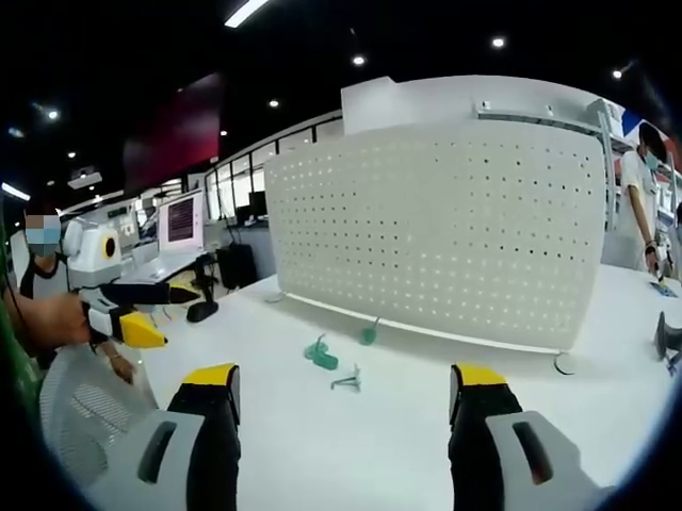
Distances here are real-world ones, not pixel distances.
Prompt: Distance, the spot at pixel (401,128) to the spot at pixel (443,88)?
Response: Approximately 2.717 meters.

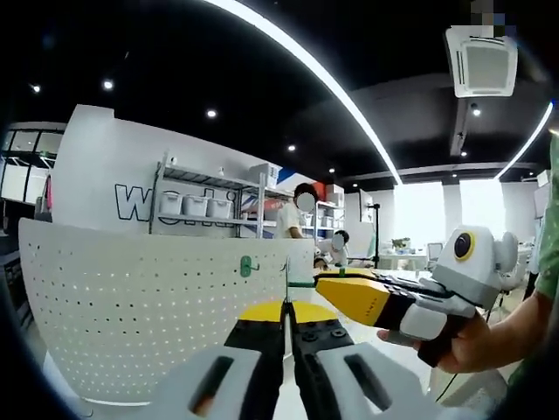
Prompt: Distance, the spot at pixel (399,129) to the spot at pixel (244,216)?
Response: Approximately 3.154 meters.

